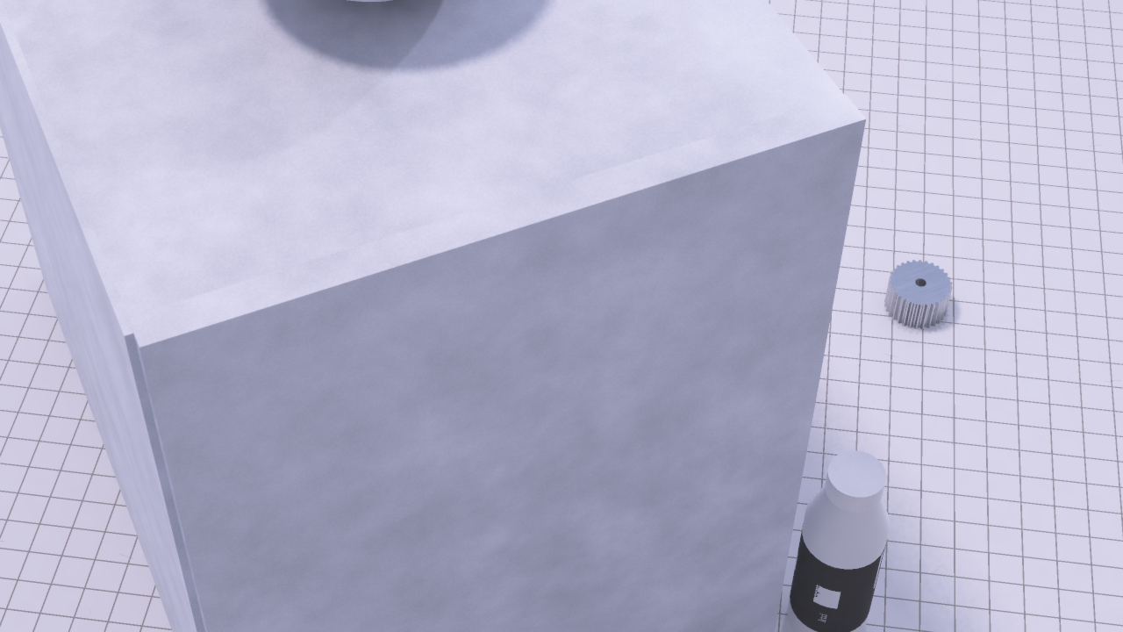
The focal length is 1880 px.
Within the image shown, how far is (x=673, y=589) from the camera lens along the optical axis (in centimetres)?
96.6

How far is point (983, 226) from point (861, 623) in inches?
13.58

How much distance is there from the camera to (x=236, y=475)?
2.462 ft

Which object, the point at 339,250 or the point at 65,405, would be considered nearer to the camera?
the point at 339,250

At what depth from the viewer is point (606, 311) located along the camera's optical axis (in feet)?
2.552

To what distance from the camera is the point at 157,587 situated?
1.058 meters

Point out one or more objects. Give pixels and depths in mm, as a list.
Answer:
- bottle [840,548]: 980 mm

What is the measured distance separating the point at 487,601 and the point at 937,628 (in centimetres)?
29.8

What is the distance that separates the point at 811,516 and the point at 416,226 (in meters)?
0.357

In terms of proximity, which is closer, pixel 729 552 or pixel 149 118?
pixel 149 118

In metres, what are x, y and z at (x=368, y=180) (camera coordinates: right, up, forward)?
(-0.076, 0.053, 0.735)

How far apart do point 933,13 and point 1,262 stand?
0.702 meters

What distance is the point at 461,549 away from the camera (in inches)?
33.71

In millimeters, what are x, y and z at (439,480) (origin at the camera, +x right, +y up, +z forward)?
(-53, -71, 812)

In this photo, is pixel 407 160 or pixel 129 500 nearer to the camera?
pixel 407 160

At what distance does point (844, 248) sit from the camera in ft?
4.119

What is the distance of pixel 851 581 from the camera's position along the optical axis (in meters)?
1.000

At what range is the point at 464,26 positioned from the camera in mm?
797
